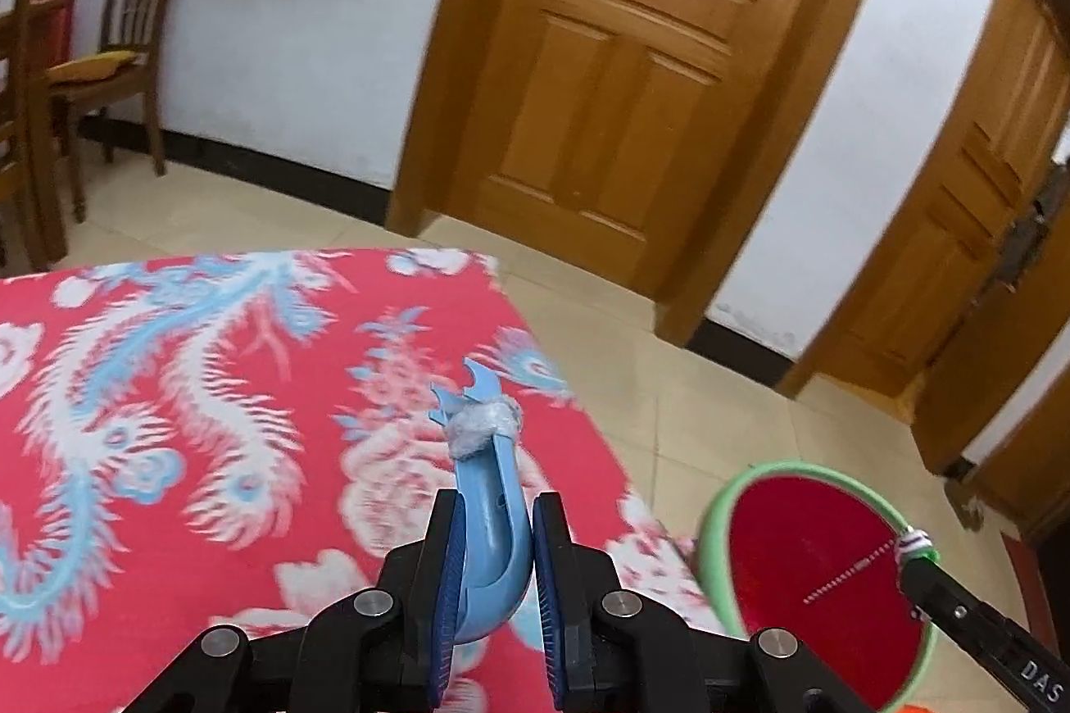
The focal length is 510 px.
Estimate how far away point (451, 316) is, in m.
0.364
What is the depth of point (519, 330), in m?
0.374
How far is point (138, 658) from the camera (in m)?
0.143
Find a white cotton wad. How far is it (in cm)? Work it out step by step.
Location: (475, 422)
Opposite edges: (445, 438), (520, 411)
Apparent size = √((520 - 445)² + (438 - 411)²) = 80 px
True size ≈ 2.2 cm
Distance = focal length · true size / apparent size = 510 · 2.2 / 80 = 14.0 cm
